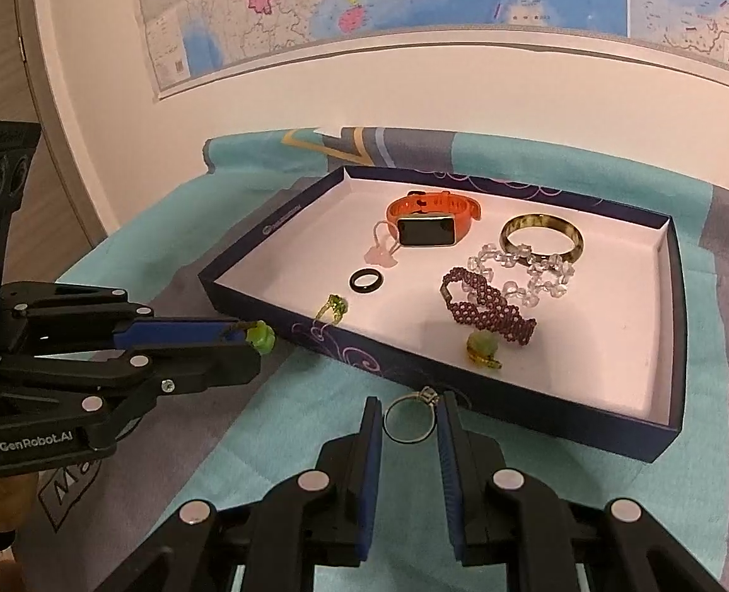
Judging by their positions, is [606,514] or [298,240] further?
[298,240]

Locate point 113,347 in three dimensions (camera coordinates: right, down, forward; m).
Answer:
(-0.115, 0.021, 0.148)

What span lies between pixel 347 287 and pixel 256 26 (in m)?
0.405

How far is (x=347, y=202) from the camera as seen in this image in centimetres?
35.5

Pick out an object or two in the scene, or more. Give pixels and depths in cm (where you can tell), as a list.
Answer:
- green stone (262, 335): 15.9 cm
- small stone (407, 420)

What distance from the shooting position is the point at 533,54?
0.268 metres

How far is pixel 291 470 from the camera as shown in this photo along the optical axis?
0.168 meters

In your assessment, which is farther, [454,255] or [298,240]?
[298,240]

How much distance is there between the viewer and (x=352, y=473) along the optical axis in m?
0.081

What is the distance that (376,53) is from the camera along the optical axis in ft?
1.162

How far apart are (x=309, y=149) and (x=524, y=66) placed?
277mm

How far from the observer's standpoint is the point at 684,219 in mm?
245

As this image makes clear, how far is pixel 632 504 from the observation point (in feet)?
0.187

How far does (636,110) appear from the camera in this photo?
0.241 meters

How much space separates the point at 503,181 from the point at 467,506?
267 millimetres

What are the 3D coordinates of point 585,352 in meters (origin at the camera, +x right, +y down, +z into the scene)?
(0.118, 0.030, 0.182)

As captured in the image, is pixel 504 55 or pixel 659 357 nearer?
pixel 659 357
